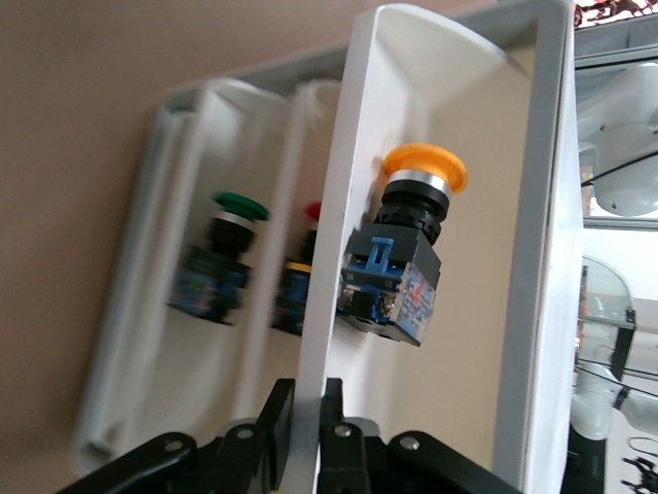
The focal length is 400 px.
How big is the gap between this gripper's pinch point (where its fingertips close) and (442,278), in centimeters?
9.0

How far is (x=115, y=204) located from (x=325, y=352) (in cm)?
23.4

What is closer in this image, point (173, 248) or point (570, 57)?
point (570, 57)

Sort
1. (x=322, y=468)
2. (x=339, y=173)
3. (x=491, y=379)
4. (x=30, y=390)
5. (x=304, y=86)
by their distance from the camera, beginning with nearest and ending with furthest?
(x=322, y=468), (x=339, y=173), (x=491, y=379), (x=304, y=86), (x=30, y=390)

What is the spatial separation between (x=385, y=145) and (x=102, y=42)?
236mm

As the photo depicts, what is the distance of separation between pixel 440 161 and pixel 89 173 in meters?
0.247

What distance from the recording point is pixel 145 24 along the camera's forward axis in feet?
1.003

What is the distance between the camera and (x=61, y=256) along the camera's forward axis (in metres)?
0.270

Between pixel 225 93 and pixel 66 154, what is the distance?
117mm

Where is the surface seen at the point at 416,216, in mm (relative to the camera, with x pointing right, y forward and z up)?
(34, 159, 14)

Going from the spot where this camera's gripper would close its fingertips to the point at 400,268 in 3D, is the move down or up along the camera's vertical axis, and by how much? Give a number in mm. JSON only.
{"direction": "up", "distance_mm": 56}

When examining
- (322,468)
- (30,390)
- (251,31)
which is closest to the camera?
(322,468)

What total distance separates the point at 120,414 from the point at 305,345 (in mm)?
204

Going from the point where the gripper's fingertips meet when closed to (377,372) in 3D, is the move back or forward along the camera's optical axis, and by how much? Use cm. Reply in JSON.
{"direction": "forward", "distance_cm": 2.4}

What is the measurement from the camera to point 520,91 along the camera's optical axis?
18.0 cm

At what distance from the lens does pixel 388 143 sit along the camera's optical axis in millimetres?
179

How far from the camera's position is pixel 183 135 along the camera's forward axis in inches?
11.91

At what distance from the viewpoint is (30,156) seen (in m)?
0.251

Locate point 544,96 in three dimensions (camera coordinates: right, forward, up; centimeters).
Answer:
(8.4, 15.6, 6.1)

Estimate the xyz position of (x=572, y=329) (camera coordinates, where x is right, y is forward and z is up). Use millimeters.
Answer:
(198, 327, -64)

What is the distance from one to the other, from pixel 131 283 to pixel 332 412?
8.63 inches

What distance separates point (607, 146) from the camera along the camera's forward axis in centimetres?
67.0

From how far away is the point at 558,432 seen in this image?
0.266m

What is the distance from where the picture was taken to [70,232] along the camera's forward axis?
274mm

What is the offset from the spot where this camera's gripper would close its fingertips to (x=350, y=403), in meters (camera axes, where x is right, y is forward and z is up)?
(0.018, 0.008, -0.003)

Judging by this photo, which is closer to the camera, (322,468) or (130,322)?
(322,468)

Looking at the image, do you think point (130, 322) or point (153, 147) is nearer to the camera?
point (130, 322)
